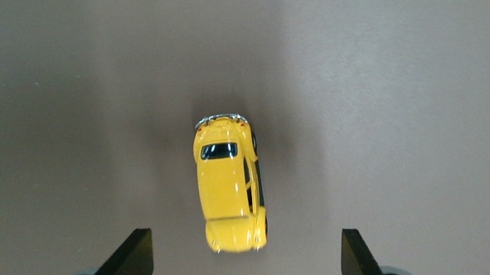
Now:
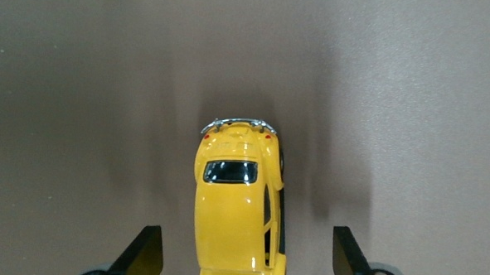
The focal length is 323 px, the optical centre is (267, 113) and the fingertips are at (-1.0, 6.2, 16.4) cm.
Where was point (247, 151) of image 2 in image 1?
[229, 136]
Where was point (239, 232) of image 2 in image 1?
[229, 192]
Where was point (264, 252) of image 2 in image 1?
[248, 203]
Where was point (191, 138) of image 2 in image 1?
[183, 127]
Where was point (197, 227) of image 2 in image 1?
[200, 192]
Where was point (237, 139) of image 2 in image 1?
[221, 129]
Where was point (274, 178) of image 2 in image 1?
[249, 152]
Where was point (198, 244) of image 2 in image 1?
[202, 204]
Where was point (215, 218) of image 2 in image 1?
[212, 184]
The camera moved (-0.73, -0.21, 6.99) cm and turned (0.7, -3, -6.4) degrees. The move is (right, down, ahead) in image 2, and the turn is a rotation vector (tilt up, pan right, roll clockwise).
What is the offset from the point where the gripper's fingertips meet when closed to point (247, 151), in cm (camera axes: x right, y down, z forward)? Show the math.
Match in image 1: (229, 136)
Lens distortion: small
Corrected for the turn = (229, 136) rotated by (-0.7, 3, 6.4) degrees = (243, 136)
Parallax in y = 136 − 151 = -15 px
Pixels from centre = 136 − 113 = 23 px
Depth = (focal length × move down − pixels from centre × move ahead) ÷ parallax = (323 × (-0.21) − 23 × 6.99) ÷ (-15) = (-67.83 − 160.77) ÷ (-15) = -228.6 ÷ (-15) = 15.2 cm
Right of the camera = (x − centre x) × depth ÷ focal length = (247 − 267) × 15.2 ÷ 323 = -0.9 cm
Down from the camera = (y − centre y) × depth ÷ focal length = (151 − 113) × 15.2 ÷ 323 = 1.8 cm
From the fingertips = (right, down, depth) − fingertips = (-0.9, 1.8, 15.2) − (-1.0, 6.2, 16.4) = (0.1, -4.4, -1.2) cm
Between the fingers? no
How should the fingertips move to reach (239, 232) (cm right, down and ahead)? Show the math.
Match in image 1: (229, 192)
Lens distortion: small
Corrected for the turn = (229, 192) rotated by (-0.7, 3, 6.4) degrees = (237, 192)
Parallax in y = 192 − 232 = -40 px
Pixels from centre = 192 − 113 = 79 px
Depth = (focal length × move down − pixels from centre × move ahead) ÷ parallax = (323 × (-0.21) − 79 × 6.99) ÷ (-40) = (-67.83 − 552.21) ÷ (-40) = -620.04 ÷ (-40) = 15.5 cm
Right of the camera = (x − centre x) × depth ÷ focal length = (239 − 267) × 15.5 ÷ 323 = -1.3 cm
Down from the camera = (y − centre y) × depth ÷ focal length = (232 − 113) × 15.5 ÷ 323 = 5.7 cm
From the fingertips = (right, down, depth) − fingertips = (-1.3, 5.7, 15.5) − (-1.0, 6.2, 16.4) = (-0.3, -0.5, -0.9) cm
Between the fingers? yes
